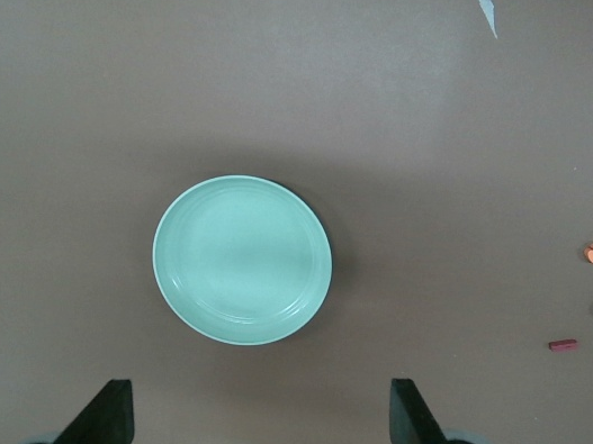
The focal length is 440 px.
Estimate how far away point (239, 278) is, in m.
0.497
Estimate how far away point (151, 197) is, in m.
0.487
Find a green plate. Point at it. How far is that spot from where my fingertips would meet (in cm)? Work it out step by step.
Where the fingertips would meet: pixel (263, 388), depth ~ 16.4 cm
Green plate: pixel (243, 257), depth ~ 49.1 cm
Forward = object depth - fingertip depth = 49.1 - 16.4 = 32.7 cm
Right of the fingertips ~ -4.2 cm
Down from the fingertips ~ -2.4 cm
Straight-line distance = sqrt(forward**2 + right**2 + down**2) = sqrt(32.7**2 + (-4.2)**2 + (-2.4)**2) = 33.1 cm
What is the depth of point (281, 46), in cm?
43.6
